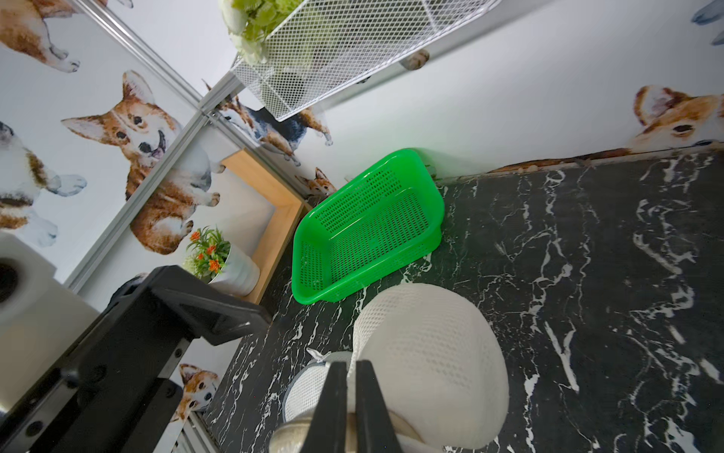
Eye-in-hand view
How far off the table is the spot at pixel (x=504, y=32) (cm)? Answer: 24.0 centimetres
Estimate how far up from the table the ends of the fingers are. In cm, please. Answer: 36.9 centimetres
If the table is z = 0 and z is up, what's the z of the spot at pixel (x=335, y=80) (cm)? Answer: 34.6 centimetres
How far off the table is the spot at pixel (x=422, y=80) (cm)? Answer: 22.6 centimetres
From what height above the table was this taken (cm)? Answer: 45.5 centimetres
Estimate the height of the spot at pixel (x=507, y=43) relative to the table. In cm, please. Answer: 22.5 centimetres
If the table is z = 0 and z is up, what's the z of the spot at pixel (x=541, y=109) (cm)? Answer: 10.4 centimetres
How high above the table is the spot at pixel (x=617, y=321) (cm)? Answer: 0.0 centimetres
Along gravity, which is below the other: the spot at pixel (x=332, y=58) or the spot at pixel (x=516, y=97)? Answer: the spot at pixel (x=516, y=97)
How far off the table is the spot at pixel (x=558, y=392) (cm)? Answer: 0.0 centimetres
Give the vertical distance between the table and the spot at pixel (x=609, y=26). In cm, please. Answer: 19.3 centimetres
